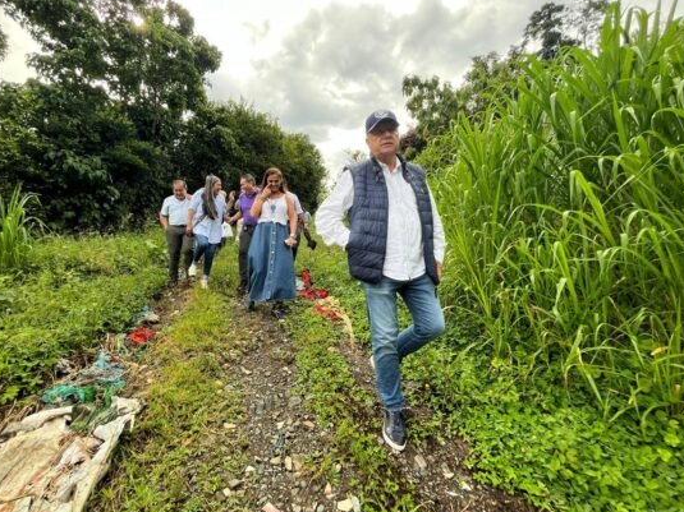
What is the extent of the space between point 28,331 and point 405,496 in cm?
330

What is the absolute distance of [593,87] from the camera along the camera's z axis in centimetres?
225

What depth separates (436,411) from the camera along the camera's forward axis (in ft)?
7.28

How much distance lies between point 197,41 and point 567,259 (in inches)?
595

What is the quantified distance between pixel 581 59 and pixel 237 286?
512 cm

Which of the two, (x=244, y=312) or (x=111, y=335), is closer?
(x=111, y=335)

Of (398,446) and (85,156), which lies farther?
(85,156)

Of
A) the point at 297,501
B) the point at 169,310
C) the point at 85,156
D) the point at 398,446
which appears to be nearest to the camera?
the point at 297,501

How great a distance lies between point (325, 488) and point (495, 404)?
128 cm

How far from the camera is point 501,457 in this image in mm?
1815

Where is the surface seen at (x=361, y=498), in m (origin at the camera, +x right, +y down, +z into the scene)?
(0.09, 1.29, 1.62)

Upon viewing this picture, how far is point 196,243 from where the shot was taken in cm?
518

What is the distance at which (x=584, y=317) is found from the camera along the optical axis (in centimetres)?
210

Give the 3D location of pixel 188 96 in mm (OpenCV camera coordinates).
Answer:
(-6352, -6592, 11550)

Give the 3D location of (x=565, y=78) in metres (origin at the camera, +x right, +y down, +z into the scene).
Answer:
(1.62, -1.30, 2.20)

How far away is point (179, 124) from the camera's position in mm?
11852

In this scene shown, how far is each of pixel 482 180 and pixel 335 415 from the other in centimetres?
233

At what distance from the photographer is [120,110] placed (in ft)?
31.2

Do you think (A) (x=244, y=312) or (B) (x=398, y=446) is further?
(A) (x=244, y=312)

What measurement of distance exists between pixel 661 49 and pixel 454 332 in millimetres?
2502

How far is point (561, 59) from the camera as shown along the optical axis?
8.17ft

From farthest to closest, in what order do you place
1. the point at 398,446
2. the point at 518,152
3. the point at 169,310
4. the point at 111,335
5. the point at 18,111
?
the point at 18,111 → the point at 169,310 → the point at 111,335 → the point at 518,152 → the point at 398,446

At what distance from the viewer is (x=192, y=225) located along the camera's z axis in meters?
4.88
